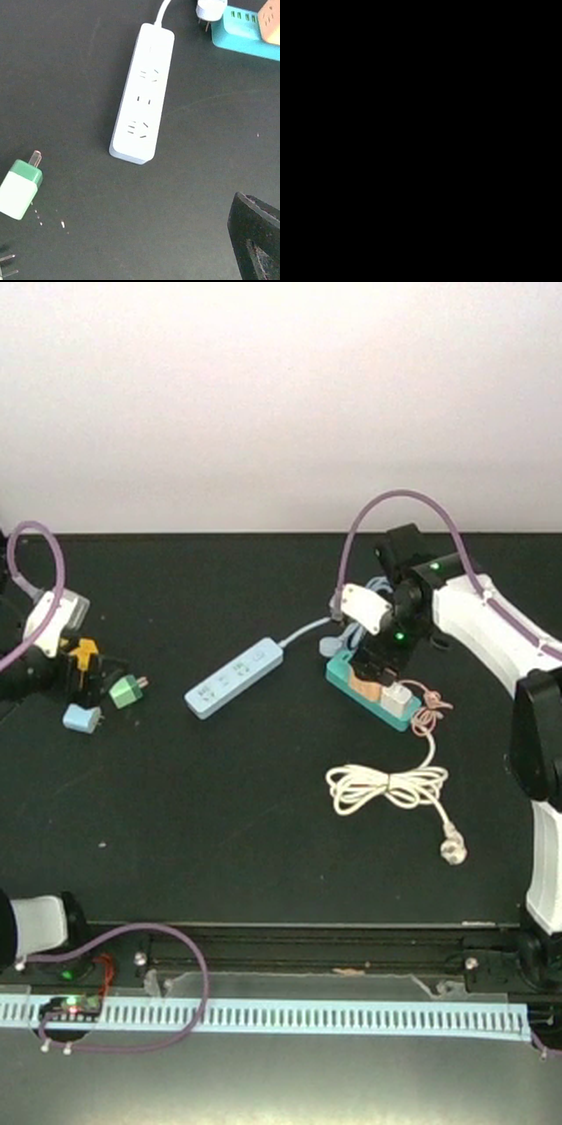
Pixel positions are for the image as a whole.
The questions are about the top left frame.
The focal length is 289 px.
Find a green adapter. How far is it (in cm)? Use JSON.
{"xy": [17, 188], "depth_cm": 24.3}
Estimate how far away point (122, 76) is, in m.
0.35
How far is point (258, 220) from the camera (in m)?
0.08
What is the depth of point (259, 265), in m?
0.08
